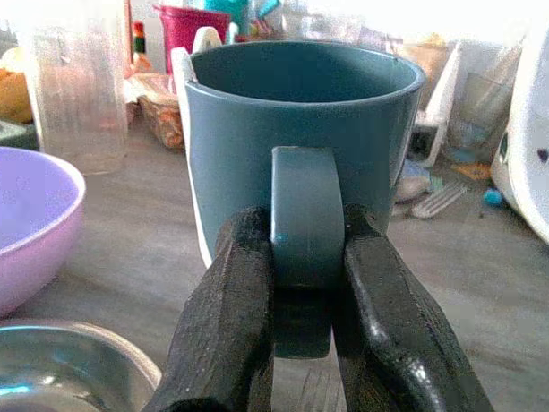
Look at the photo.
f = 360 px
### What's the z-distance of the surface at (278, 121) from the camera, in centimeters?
8.7 centimeters

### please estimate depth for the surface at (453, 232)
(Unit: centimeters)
32.1 centimeters

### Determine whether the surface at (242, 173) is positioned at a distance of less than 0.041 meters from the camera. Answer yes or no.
No

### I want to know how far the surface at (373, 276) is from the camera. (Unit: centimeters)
6.4 centimeters

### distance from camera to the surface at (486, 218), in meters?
0.351 meters

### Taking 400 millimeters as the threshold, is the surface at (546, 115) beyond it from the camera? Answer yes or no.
No

